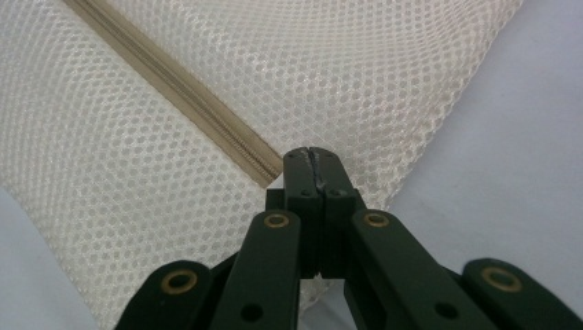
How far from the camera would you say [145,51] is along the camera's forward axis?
0.13 m

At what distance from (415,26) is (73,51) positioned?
5.69 inches

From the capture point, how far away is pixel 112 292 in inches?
3.48

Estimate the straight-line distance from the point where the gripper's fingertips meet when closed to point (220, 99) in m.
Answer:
0.05

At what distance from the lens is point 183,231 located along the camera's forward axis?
0.09m

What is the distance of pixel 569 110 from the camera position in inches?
4.50

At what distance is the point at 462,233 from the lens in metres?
0.10

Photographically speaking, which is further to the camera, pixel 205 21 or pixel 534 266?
pixel 205 21

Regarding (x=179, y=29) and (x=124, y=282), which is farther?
(x=179, y=29)

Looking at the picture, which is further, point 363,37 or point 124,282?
point 363,37

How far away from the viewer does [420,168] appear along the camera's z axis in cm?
10.9

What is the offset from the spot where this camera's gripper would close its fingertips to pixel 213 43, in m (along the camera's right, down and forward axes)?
(-0.040, -0.055, 0.007)

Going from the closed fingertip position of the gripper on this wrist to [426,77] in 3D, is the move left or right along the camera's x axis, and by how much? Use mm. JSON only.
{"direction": "right", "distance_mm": 37}

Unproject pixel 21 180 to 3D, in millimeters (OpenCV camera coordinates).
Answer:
(-103, 6, 113)

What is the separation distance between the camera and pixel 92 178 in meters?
0.10

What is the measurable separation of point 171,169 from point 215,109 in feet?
0.09

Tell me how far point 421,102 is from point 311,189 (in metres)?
0.05

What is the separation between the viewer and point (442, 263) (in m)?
0.10

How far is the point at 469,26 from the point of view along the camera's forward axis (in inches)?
4.11

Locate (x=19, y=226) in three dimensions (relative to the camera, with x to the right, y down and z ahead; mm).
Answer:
(-104, 24, 114)

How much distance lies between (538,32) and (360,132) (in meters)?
0.10

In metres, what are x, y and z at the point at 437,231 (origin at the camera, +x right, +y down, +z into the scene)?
(0.051, 0.023, 0.103)

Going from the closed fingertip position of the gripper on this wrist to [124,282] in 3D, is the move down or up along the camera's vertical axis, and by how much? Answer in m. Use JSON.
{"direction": "down", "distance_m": 0.029}

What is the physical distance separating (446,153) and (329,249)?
6.8 centimetres
